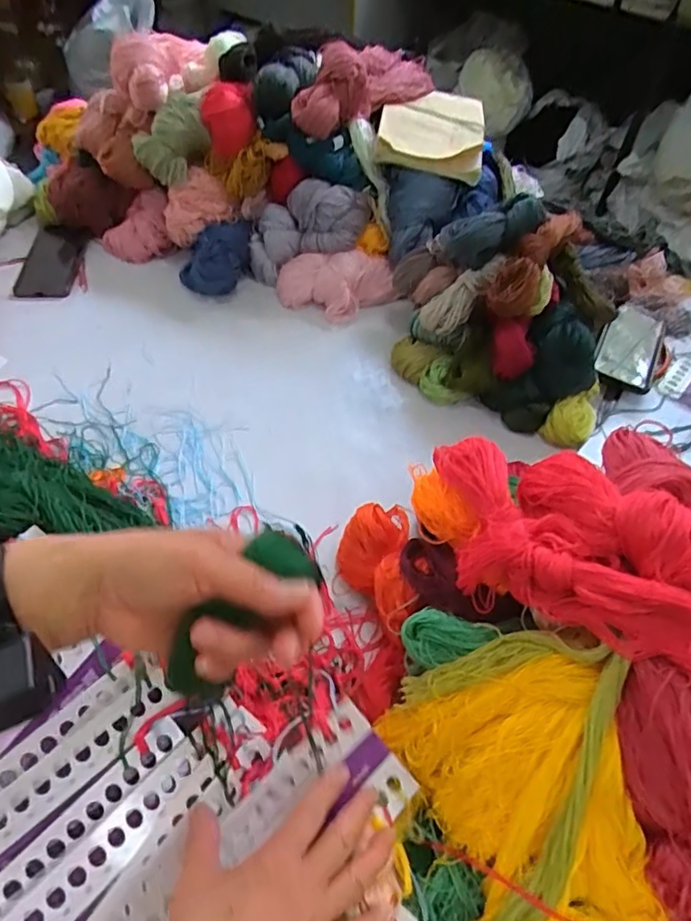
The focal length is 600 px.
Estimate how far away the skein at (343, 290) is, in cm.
82.8
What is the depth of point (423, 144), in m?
0.819
